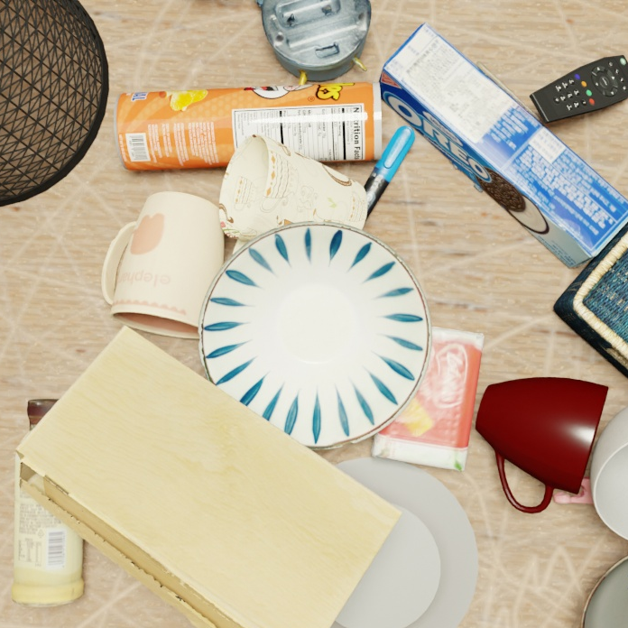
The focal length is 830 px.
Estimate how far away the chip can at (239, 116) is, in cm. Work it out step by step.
Opposite edges: (115, 130), (381, 118)
Actual size across the line of sight ≈ 21.8 cm
Apparent size = √((381 - 115)² + (130 - 118)²) = 266 px
Distance = focal length × actual size / apparent size = 830 × 21.8 / 266 = 68.0 cm
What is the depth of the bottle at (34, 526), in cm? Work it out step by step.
Opposite edges: (47, 398), (47, 605)
Actual size across the line of sight ≈ 16.8 cm
Apparent size = 605 - 398 = 207 px
Distance = focal length × actual size / apparent size = 830 × 16.8 / 207 = 67.4 cm
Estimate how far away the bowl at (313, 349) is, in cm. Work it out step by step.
Opposite edges: (198, 334), (430, 334)
Actual size across the line of sight ≈ 18.4 cm
Apparent size = 430 - 198 = 232 px
Distance = focal length × actual size / apparent size = 830 × 18.4 / 232 = 65.8 cm
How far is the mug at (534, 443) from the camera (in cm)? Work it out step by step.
Opposite edges: (540, 377), (540, 512)
Actual size across the line of sight ≈ 10.6 cm
Apparent size = 512 - 377 = 135 px
Distance = focal length × actual size / apparent size = 830 × 10.6 / 135 = 65.2 cm
